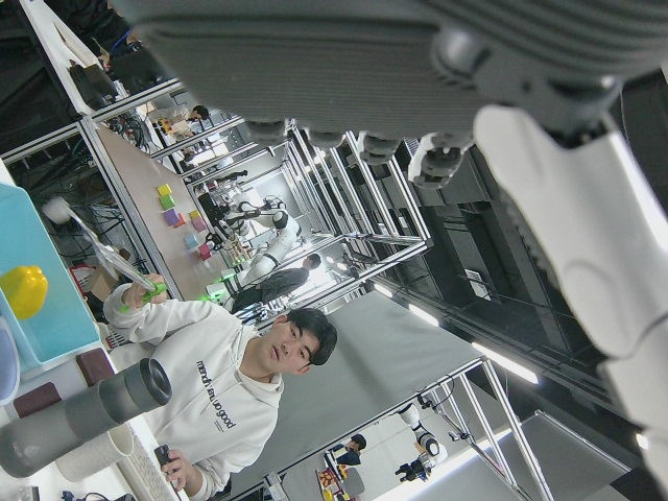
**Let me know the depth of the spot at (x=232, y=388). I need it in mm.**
Approximately 1378 mm.

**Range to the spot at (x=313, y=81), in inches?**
Around 3.3 in.

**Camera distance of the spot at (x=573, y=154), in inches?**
Roughly 2.7 in.

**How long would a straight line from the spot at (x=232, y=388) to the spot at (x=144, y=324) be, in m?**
The distance is about 0.306 m.

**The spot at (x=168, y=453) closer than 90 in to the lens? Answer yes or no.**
yes

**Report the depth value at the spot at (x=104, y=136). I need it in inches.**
Depth: 88.9 in.

